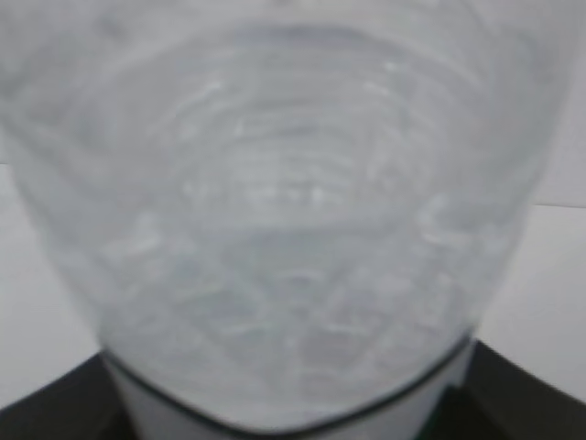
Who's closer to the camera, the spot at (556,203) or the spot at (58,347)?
the spot at (58,347)

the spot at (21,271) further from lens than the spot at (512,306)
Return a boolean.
true

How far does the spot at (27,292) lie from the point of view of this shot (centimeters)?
36.3 centimeters

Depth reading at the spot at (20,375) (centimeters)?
30.2 centimeters

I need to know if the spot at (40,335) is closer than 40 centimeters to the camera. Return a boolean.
true

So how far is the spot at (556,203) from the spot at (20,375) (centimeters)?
44.4 centimeters

